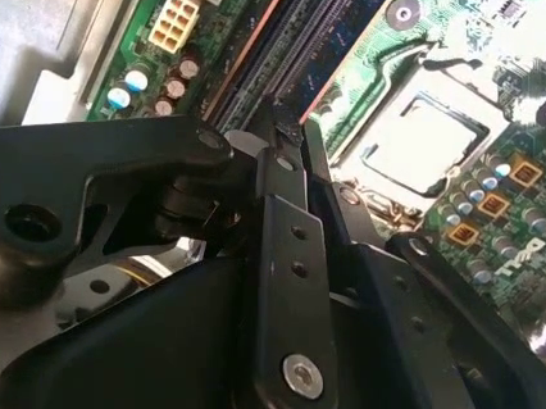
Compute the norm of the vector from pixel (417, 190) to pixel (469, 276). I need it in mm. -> 63 millimetres
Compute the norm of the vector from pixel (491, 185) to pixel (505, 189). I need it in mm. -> 10 millimetres
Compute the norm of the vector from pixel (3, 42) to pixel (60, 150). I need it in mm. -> 137 millimetres
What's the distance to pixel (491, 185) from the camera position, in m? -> 0.21 metres
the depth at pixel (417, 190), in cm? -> 21 centimetres
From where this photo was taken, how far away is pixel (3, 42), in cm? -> 19 centimetres
